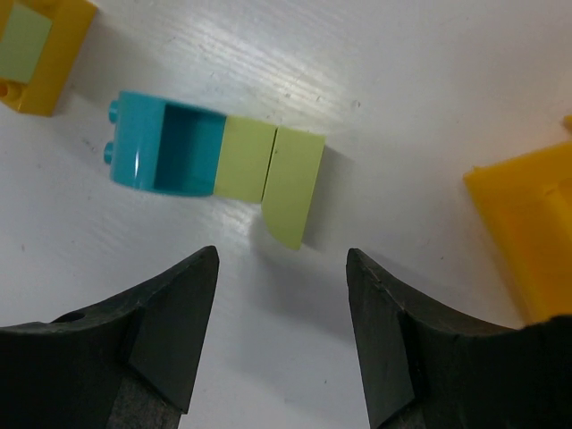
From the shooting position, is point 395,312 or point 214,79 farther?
point 214,79

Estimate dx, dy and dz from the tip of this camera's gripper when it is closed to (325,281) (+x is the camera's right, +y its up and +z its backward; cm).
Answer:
(2.1, -1.6, -2.4)

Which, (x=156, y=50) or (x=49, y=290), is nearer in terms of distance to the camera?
(x=156, y=50)

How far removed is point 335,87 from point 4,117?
181 millimetres

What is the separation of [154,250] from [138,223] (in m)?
0.016

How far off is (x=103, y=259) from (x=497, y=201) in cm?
19.4

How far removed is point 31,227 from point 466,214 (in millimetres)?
232

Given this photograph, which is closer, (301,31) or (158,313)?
(158,313)

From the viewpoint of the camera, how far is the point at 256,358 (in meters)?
0.186

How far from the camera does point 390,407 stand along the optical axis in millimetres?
80

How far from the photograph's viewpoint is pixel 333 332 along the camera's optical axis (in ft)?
0.577

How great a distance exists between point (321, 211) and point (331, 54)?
71mm

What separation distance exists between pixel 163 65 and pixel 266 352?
154 mm

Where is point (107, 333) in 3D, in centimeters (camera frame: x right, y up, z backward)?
(-3.4, -2.2, -6.4)

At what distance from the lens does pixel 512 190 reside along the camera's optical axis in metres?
0.117

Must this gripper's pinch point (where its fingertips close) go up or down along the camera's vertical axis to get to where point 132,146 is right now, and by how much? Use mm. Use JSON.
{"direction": "up", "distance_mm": 40}

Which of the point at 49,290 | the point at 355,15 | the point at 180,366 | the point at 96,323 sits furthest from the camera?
the point at 49,290

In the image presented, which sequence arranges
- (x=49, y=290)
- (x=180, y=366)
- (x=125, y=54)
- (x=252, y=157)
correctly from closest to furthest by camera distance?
(x=180, y=366) → (x=252, y=157) → (x=125, y=54) → (x=49, y=290)

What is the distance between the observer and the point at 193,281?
0.116 m

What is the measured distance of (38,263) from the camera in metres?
0.202

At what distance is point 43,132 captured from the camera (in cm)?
18.8

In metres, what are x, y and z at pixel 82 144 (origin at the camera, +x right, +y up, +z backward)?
(-0.112, 0.036, -0.185)

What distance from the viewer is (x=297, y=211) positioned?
135mm

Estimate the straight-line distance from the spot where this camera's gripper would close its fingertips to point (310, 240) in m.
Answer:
0.026

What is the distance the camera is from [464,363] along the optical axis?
1.87 inches

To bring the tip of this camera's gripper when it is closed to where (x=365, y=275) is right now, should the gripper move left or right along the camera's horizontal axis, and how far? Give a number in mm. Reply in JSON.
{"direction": "right", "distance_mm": 28}

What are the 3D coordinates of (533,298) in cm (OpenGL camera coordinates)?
(9.2, -3.3, -13.3)
